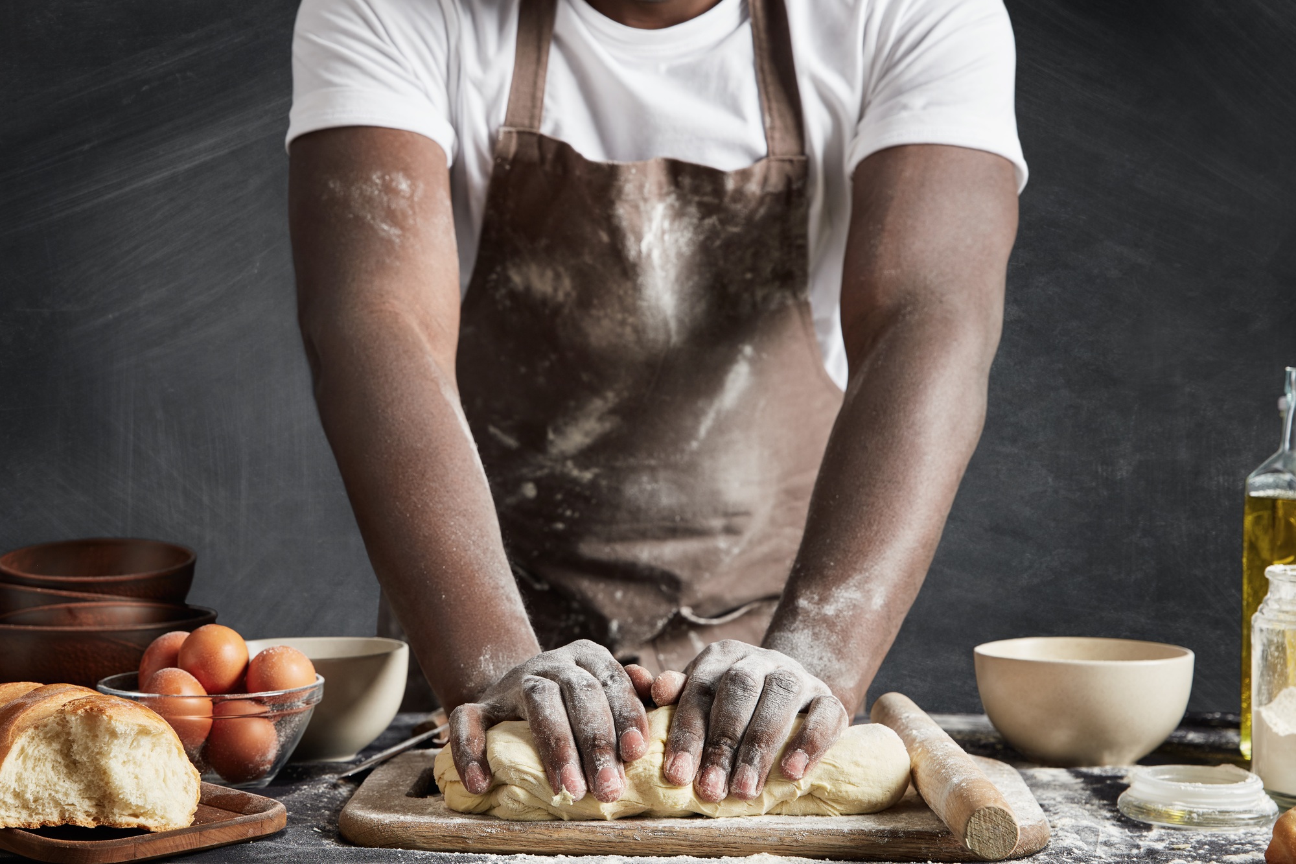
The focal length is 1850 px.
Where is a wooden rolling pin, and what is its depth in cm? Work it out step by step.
Location: (950, 780)
Edges: (882, 694), (1008, 853)
Size in pixels = sqrt((1008 - 882)^2 + (853 - 694)^2) = 203 px
Actual size: about 11.9 cm
Depth = focal length * actual size / size in pixels = 1850 * 11.9 / 203 = 108.4 cm
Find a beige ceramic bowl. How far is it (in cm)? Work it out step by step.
Location: (1083, 695)
Edges: (977, 688), (1187, 700)
Size in pixels = sqrt((1187 - 977)^2 + (700 - 688)^2) = 210 px
Actual size: about 14.4 cm
Depth = focal length * actual size / size in pixels = 1850 * 14.4 / 210 = 126.9 cm
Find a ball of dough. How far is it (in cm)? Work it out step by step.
Location: (650, 795)
Edges: (437, 783), (907, 776)
Size in pixels = sqrt((907 - 437)^2 + (783 - 776)^2) = 470 px
Actual size: about 28.3 cm
Depth = focal length * actual size / size in pixels = 1850 * 28.3 / 470 = 111.4 cm
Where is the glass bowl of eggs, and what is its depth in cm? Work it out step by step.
Location: (225, 699)
Edges: (109, 676), (303, 730)
Size in pixels = sqrt((303 - 109)^2 + (730 - 676)^2) = 201 px
Actual size: about 13.4 cm
Depth = focal length * actual size / size in pixels = 1850 * 13.4 / 201 = 123.3 cm
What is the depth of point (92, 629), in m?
1.303
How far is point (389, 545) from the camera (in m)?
1.296
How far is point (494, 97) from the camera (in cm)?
157.4
